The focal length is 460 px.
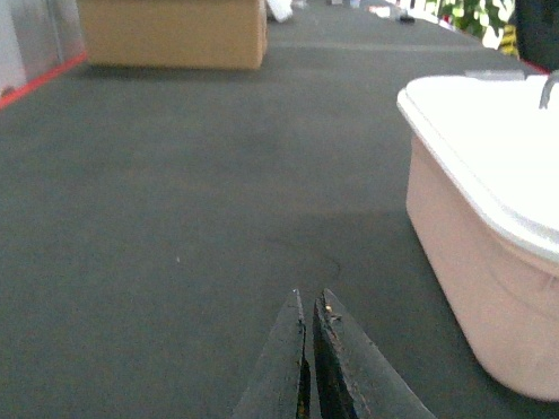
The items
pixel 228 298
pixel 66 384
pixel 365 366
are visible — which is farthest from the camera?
pixel 228 298

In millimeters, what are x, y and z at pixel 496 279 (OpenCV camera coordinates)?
(147, 48, 312)

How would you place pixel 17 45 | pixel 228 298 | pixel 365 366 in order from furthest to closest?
1. pixel 17 45
2. pixel 228 298
3. pixel 365 366

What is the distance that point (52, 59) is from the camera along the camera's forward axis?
1155 millimetres

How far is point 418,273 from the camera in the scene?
1.530 ft

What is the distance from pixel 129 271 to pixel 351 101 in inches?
25.92

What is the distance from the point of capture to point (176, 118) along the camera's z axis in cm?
85.2

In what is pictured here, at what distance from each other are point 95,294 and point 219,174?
276 mm

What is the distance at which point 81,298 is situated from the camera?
42.7 centimetres

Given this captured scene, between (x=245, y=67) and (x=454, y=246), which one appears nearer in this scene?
(x=454, y=246)

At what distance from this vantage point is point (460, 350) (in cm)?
38.4

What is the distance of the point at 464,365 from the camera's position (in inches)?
14.57

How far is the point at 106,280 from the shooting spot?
0.447 meters

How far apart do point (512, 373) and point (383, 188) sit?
339mm

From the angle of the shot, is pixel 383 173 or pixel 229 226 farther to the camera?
pixel 383 173

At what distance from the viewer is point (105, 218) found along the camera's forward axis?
0.545m

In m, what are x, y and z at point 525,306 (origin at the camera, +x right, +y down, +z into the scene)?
(0.155, 0.061, 0.289)

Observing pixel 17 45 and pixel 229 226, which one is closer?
pixel 229 226

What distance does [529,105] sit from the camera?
42.6cm

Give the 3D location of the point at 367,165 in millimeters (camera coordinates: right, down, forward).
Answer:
(132, -68, 695)

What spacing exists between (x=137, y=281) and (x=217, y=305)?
8.9 centimetres

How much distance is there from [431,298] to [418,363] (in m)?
0.082

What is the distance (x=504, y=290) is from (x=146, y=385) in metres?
0.269
